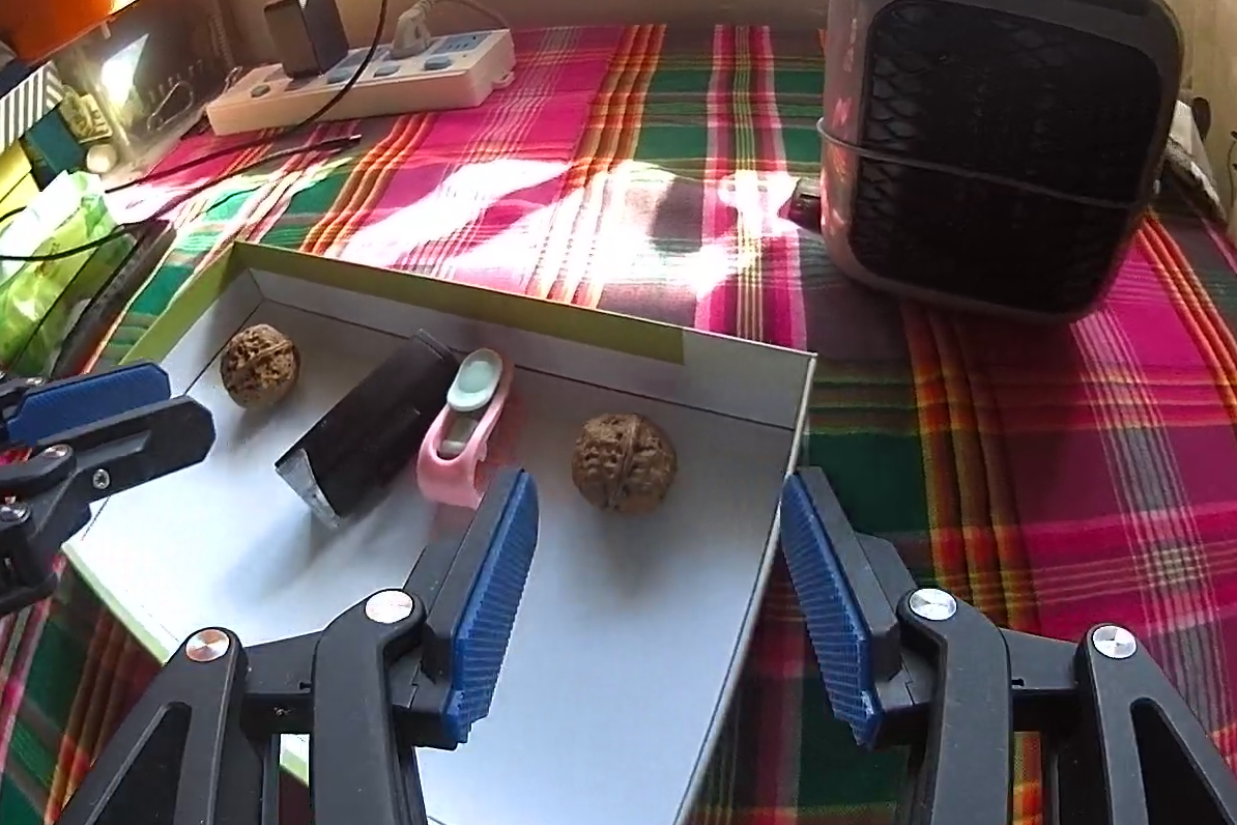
Pulled directly away from the camera, would the walnut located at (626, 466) lead the way ahead of the white power strip? no
Judging sizes from this photo as if everything were the same distance away, would you underestimate or overestimate the size of the walnut relative to the white power strip? overestimate
With y measured upward from the image's bottom edge, is the y of the walnut less than the y of the white power strip? yes
If the photo were a map with north at the top, would the white power strip be south of the walnut? no
